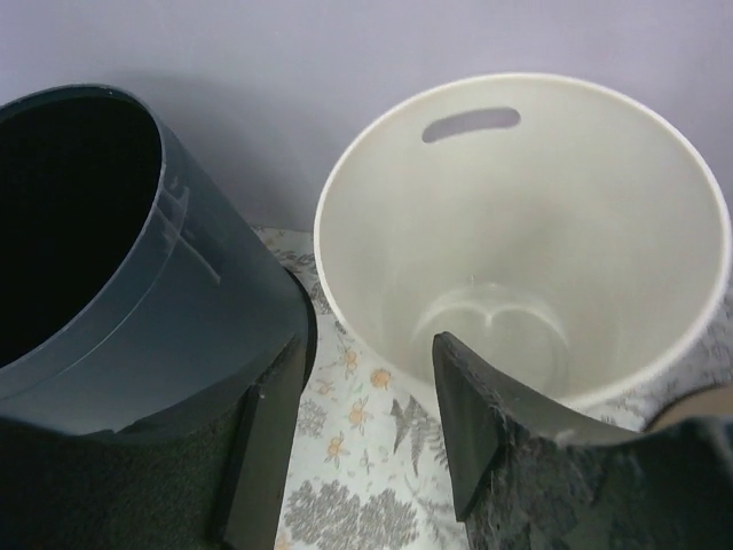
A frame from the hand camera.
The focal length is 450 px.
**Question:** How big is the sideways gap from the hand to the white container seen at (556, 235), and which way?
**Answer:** Right: 5.7 inches.

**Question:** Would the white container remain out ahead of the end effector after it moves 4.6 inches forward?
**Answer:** Yes.

